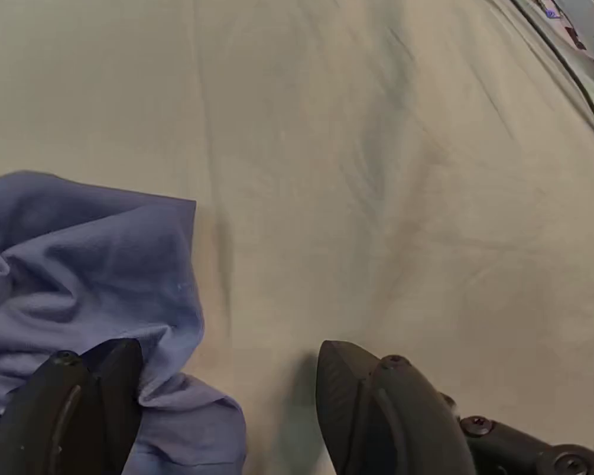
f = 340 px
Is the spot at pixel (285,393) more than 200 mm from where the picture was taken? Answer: nope
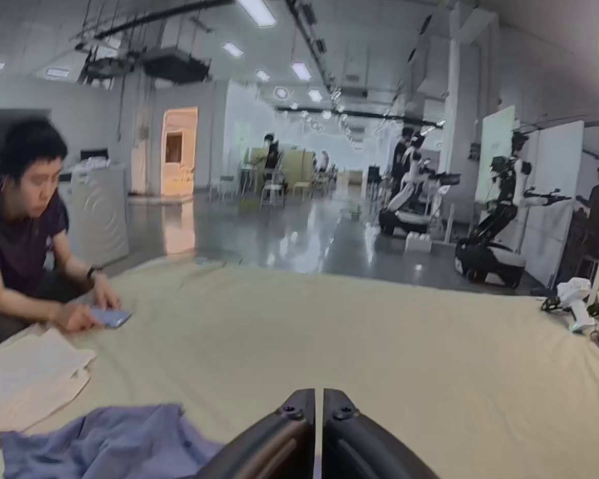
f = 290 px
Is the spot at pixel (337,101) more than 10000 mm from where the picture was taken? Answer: nope
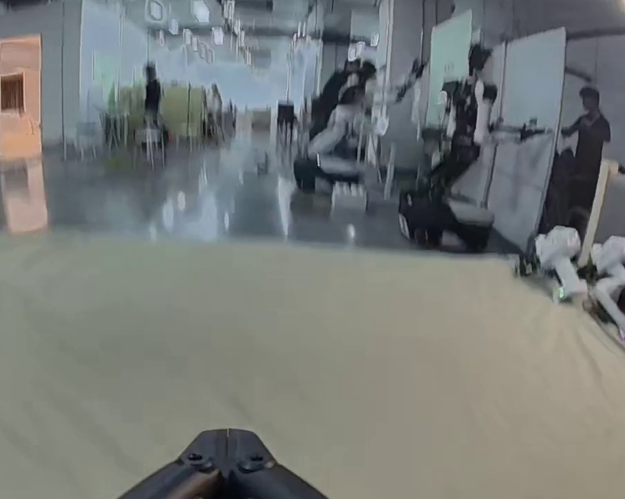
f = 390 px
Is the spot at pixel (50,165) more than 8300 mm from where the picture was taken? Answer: nope
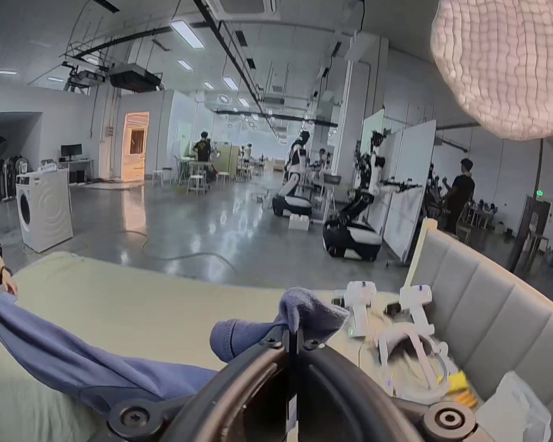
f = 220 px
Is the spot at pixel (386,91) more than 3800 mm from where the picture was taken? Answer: yep
